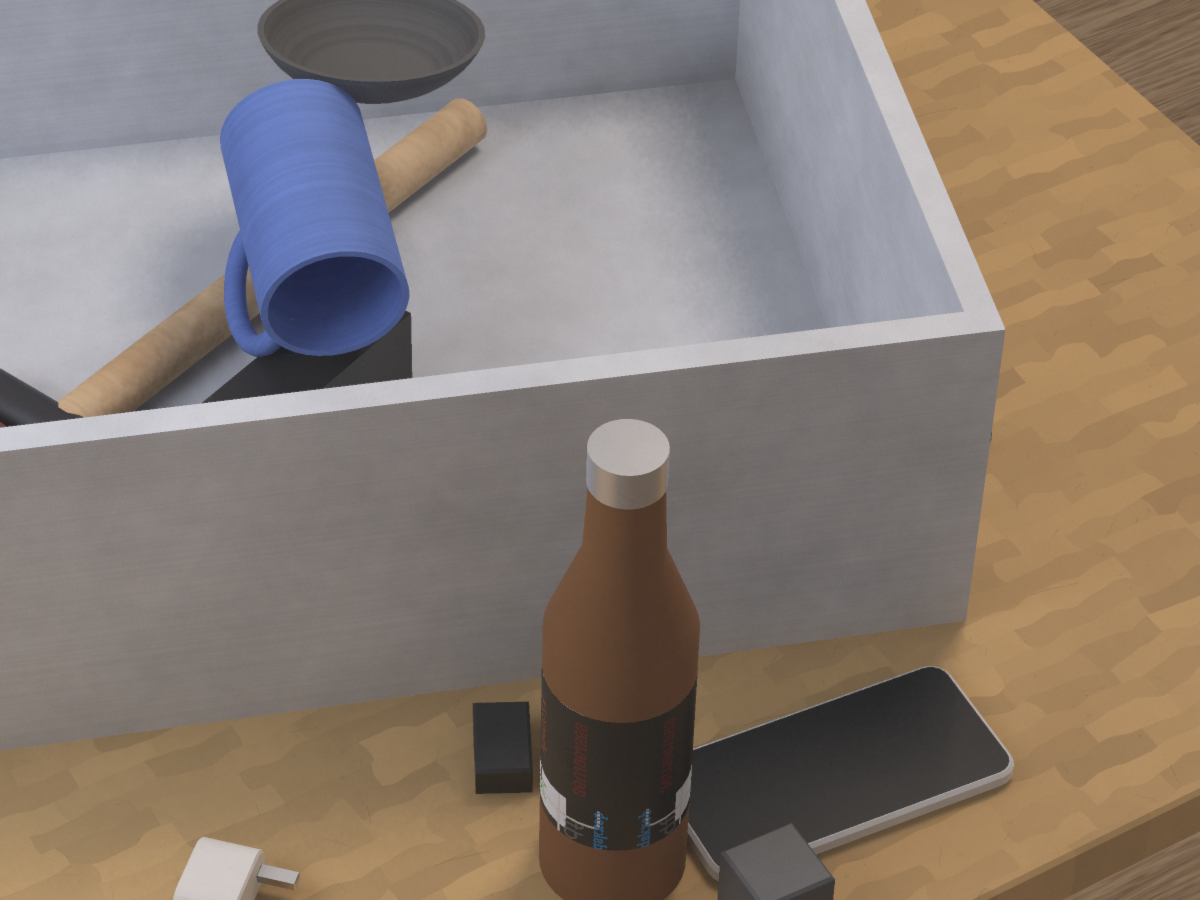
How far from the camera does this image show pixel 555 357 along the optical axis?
5.502 feet

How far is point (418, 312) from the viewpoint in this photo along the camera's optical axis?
169.8 centimetres

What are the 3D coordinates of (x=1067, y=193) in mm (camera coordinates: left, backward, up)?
(-231, -1777, 127)

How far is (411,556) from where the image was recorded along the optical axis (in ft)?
4.82

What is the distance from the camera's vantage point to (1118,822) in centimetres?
148.3

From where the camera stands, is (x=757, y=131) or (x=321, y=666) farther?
(x=757, y=131)

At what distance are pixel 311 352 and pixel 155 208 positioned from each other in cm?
20.8

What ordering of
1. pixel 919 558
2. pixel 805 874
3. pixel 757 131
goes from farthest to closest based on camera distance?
pixel 757 131 > pixel 919 558 > pixel 805 874

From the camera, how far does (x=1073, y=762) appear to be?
1.51m

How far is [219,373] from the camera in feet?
5.46

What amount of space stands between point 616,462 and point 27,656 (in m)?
0.30

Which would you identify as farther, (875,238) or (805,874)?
(875,238)

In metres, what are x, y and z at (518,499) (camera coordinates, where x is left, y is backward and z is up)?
(0.033, -1.457, -0.020)

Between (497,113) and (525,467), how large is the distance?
15.88 inches

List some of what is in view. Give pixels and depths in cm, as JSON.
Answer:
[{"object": "bowl", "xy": [373, 44], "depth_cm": 168.1}, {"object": "bottle", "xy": [619, 686], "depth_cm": 134.8}]

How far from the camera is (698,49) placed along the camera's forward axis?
5.954 ft

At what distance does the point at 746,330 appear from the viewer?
5.557ft

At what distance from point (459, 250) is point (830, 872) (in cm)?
41.3
